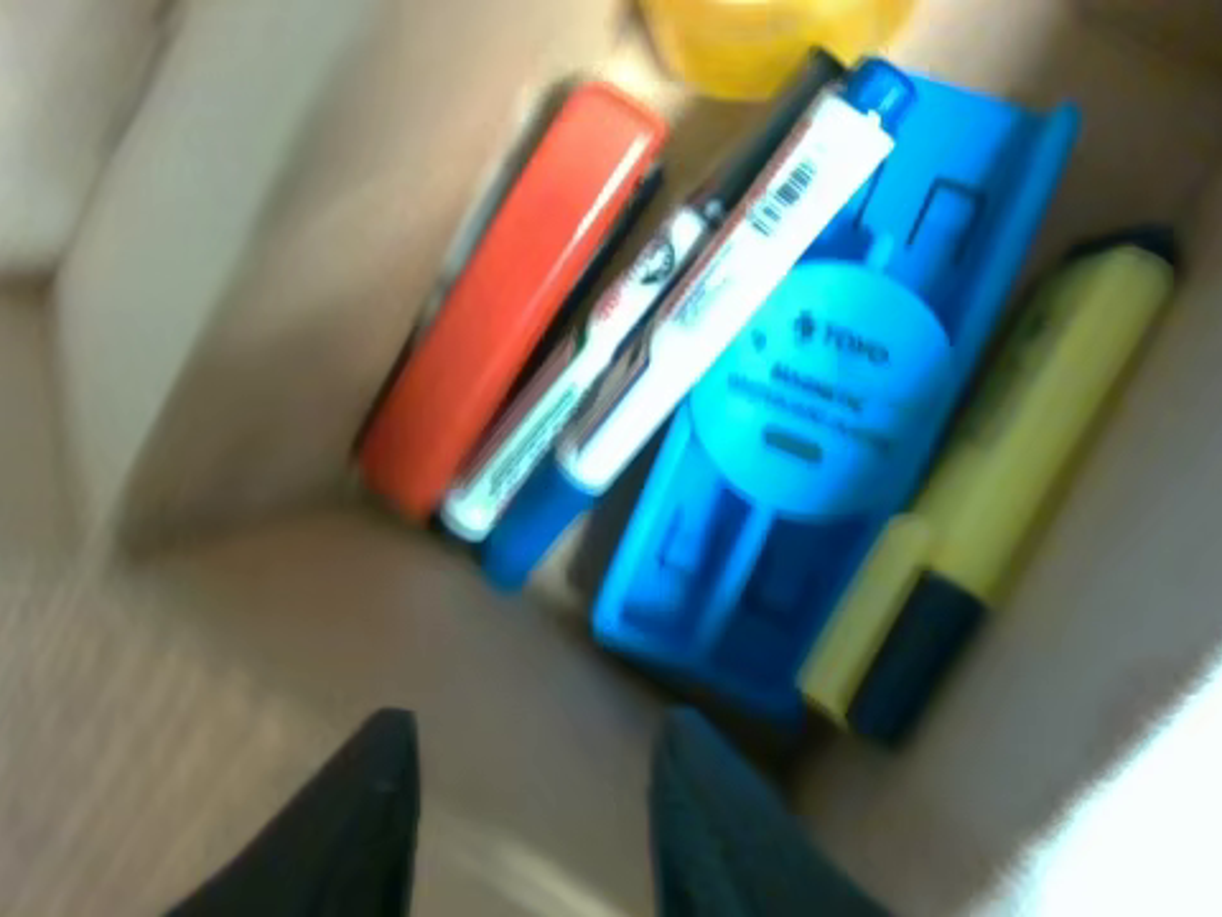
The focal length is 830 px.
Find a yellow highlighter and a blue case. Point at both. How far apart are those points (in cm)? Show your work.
Yellow highlighter: pixel (1006, 459), depth ≈ 15.8 cm
Blue case: pixel (826, 406), depth ≈ 17.4 cm
Offset in the image plane ≈ 3.1 cm
Depth offset = 17.4 − 15.8 = 1.6 cm
Distance = √(offset in the image plane² + depth offset²) = √(3.1² + 1.6²) = 3.5 cm
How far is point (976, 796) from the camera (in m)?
0.126
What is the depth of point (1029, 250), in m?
0.184
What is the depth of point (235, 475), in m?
0.156
